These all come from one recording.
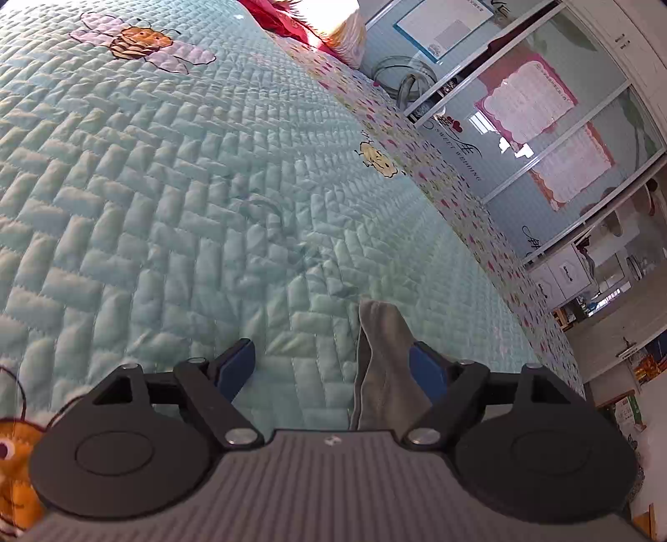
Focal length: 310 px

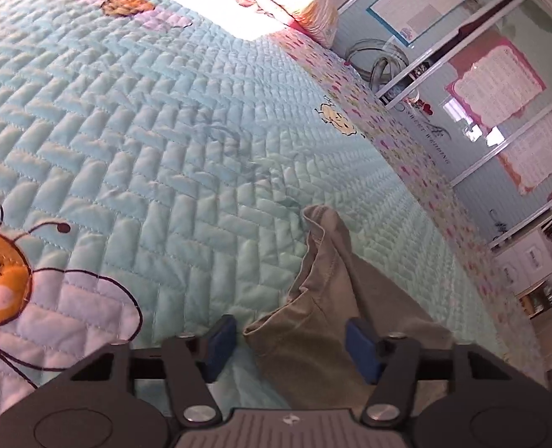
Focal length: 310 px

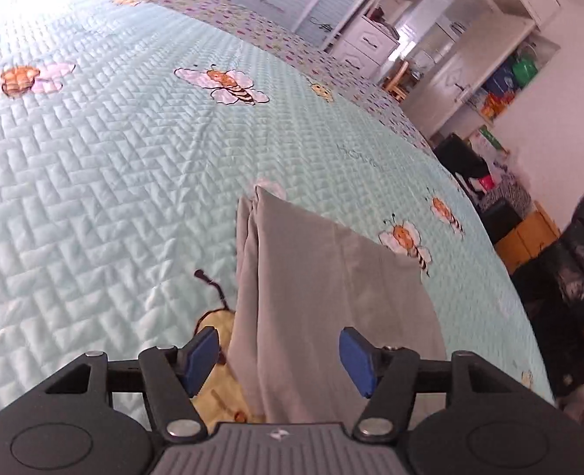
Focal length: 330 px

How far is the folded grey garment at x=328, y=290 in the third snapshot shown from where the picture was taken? ~0.275 m
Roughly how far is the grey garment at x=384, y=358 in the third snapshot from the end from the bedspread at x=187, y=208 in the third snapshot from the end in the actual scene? ~0.153 m
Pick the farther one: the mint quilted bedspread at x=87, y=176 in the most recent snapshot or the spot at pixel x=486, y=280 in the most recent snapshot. the spot at pixel x=486, y=280 in the most recent snapshot
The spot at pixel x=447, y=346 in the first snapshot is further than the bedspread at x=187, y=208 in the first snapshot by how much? ~0.125 m
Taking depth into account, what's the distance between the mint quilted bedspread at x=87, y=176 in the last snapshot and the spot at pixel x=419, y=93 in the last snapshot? ~3.475 m
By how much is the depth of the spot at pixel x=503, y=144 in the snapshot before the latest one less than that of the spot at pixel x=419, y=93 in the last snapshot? 1.391 m
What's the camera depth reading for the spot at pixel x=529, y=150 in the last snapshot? ~1.860 m
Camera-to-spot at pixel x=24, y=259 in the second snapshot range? ~0.099 m
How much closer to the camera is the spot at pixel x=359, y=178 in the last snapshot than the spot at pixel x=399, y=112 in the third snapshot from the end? 0.530 m
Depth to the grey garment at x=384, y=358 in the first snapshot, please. ~0.196 m
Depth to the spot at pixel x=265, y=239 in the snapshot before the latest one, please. ~0.204 m
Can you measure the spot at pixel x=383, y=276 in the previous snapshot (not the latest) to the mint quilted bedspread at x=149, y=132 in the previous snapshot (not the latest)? ~0.230 m
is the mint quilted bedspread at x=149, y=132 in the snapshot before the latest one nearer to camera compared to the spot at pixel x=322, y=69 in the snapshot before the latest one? yes
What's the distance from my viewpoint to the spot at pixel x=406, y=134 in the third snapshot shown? ~1.156 m
